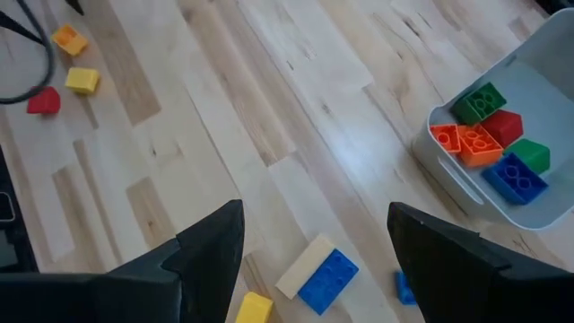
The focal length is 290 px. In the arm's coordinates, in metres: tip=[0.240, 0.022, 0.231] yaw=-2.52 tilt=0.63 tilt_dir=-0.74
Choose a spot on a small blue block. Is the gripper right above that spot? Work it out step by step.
Small blue block: at (332, 277)
Where the gripper would land: (331, 231)
Offset right in the image ≈ 0.000 m
Offset up in the image ≈ -0.048 m
Image right, in the arm's axes = (cos(yaw), sin(yaw)) = (cos(-2.52), sin(-2.52)) = (-0.813, -0.582)
Image up, in the arm's axes = (-sin(yaw), cos(yaw)) = (0.582, -0.813)
Move = offset right × image right + offset up × image up = 0.000 × (-0.813, -0.582) + (-0.048) × (0.582, -0.813) = (-0.028, 0.039) m
Target = tip + move = (0.240, 0.022) + (-0.028, 0.039) = (0.212, 0.061) m
Length of the move = √((-0.028)² + 0.039²) = 0.048 m
Lined up (within 0.02 m)? 0.048 ≥ 0.02, so no
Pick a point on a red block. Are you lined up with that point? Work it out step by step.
Red block: at (503, 124)
Where the gripper would land: (331, 231)
Offset right in the image ≈ 0.195 m
Offset up in the image ≈ 0.115 m
Image right, in the arm's axes = (cos(yaw), sin(yaw)) = (cos(-2.52), sin(-2.52)) = (-0.813, -0.582)
Image up, in the arm's axes = (-sin(yaw), cos(yaw)) = (0.582, -0.813)
Move = offset right × image right + offset up × image up = 0.195 × (-0.813, -0.582) + 0.115 × (0.582, -0.813) = (-0.092, -0.207) m
Target = tip + move = (0.240, 0.022) + (-0.092, -0.207) = (0.148, -0.185) m
Length of the move = √((-0.092)² + (-0.207)²) = 0.227 m
Lined up (within 0.02 m)? 0.227 ≥ 0.02, so no
